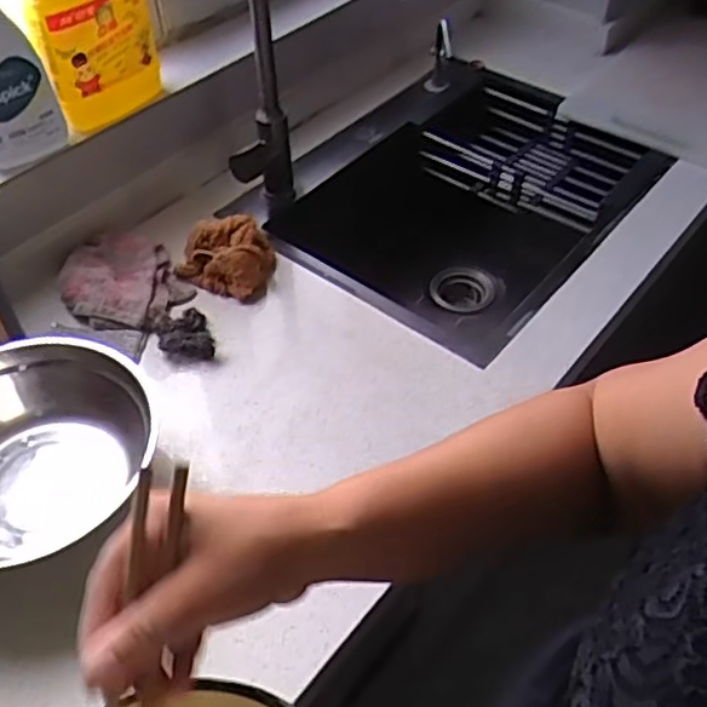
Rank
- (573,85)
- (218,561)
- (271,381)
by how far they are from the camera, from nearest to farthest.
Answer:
(218,561) < (271,381) < (573,85)

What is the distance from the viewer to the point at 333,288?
975 mm

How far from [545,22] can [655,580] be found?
114.7 centimetres

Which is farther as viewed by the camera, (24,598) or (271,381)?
(271,381)

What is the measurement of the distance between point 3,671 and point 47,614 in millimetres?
62

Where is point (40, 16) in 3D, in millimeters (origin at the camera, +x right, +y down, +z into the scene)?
(-353, -381, 839)

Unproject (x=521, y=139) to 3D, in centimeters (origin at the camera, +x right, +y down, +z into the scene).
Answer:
(27.9, -35.5, 123.4)

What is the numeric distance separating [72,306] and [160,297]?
0.11m

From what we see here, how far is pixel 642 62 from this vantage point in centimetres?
121.4

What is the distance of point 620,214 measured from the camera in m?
1.05

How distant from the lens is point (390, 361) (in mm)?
899

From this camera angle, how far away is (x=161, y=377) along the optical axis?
85.9 centimetres

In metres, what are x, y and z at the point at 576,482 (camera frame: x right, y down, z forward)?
(0.127, 0.073, 0.421)

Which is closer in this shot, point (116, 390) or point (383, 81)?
point (116, 390)

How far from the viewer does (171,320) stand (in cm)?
92.4

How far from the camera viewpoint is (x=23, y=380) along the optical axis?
0.81 meters

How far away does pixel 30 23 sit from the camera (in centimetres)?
84.3

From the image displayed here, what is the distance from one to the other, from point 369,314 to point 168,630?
64.9 centimetres

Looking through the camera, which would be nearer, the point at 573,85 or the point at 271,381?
the point at 271,381

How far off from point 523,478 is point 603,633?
0.404 feet

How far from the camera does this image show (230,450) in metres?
0.81

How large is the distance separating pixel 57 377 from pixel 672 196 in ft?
2.86

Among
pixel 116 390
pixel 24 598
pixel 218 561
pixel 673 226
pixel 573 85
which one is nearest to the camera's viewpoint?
pixel 218 561
